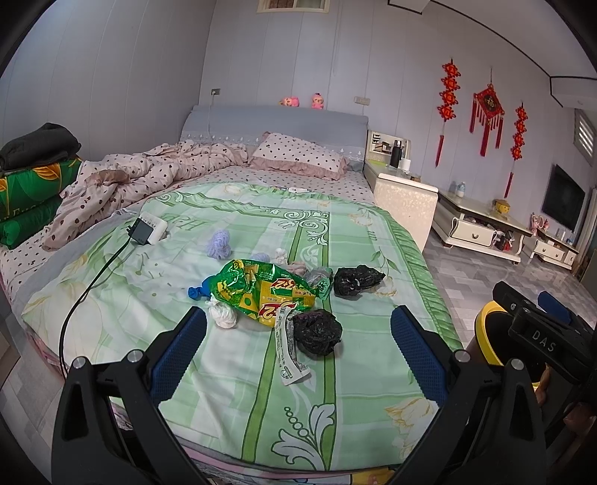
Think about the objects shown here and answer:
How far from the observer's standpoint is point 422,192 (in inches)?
51.97

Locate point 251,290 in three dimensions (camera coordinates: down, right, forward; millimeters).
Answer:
(74, -74, 340)

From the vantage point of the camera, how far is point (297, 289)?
1.222 ft

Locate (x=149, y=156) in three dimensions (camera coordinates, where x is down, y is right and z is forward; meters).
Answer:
(-0.672, -1.178, 1.425)

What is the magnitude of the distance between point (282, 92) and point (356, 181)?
1.443m

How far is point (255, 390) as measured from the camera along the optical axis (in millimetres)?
240

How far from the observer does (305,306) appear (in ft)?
1.232

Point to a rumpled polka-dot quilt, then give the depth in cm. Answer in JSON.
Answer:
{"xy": [149, 168], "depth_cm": 112.7}

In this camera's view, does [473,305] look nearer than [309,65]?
Yes

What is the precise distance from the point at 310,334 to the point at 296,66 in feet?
8.679

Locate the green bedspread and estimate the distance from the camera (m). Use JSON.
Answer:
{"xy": [231, 381], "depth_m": 0.247}

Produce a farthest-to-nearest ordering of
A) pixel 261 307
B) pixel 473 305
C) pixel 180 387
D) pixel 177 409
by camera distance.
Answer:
pixel 473 305
pixel 261 307
pixel 180 387
pixel 177 409

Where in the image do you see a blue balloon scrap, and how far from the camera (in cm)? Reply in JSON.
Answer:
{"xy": [196, 292], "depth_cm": 39.1}

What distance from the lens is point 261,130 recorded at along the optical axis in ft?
6.644

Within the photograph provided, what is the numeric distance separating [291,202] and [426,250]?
1.484 m

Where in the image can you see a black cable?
(144, 231)

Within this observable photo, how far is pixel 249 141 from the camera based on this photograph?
202.9cm

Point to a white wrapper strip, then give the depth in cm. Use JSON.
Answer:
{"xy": [287, 351], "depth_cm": 27.8}

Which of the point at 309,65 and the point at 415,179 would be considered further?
the point at 309,65

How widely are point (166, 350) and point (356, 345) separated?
317 millimetres

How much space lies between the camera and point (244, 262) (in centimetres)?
33.5

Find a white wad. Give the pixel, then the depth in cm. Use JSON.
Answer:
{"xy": [224, 315], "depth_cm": 31.7}

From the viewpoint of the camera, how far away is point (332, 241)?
2.152ft
